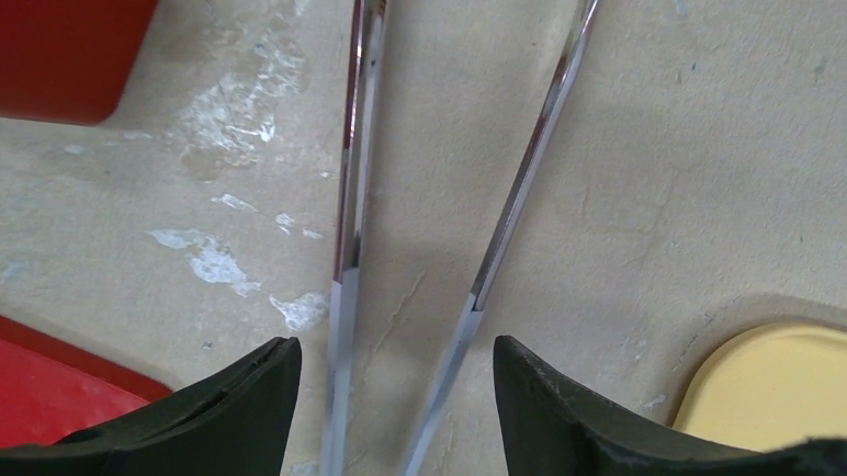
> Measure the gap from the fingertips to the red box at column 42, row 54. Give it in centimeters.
12.3
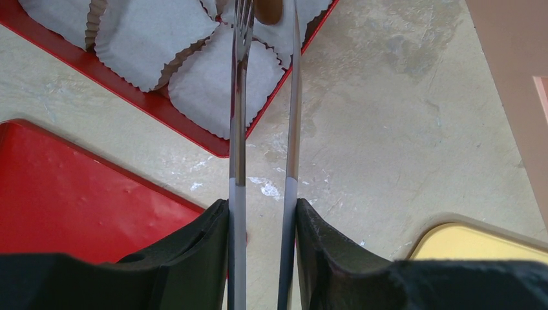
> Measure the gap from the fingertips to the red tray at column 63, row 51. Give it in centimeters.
17.4
